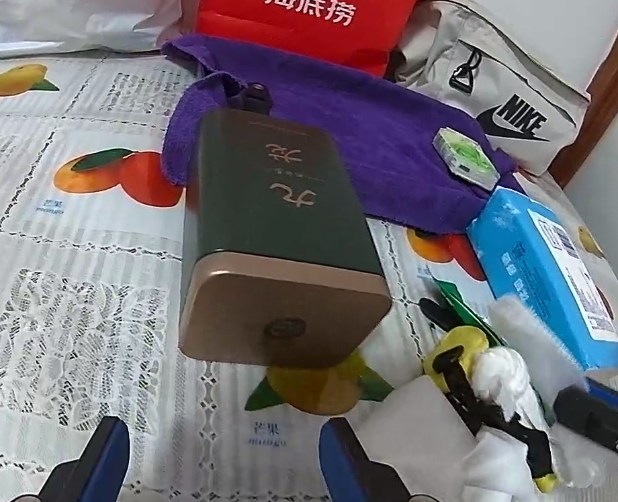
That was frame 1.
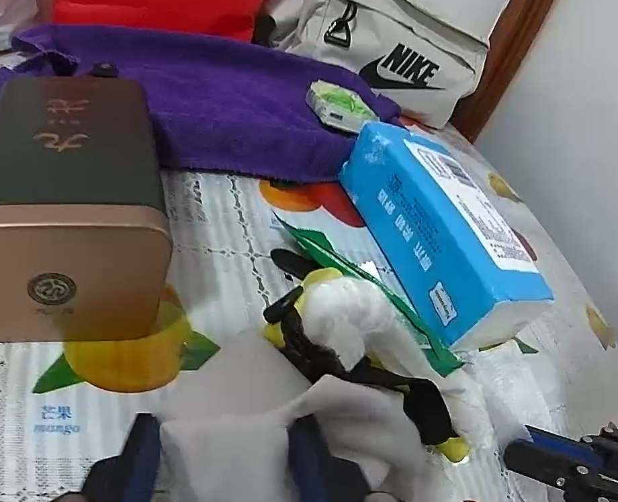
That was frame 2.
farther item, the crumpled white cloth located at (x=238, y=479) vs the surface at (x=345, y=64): The surface at (x=345, y=64).
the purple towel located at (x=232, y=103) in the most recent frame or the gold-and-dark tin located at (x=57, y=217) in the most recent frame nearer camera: The gold-and-dark tin.
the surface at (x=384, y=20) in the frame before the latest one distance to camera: 42.0 cm.
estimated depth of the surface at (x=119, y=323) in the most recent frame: 14.4 cm.
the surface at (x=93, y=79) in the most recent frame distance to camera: 17.6 cm.
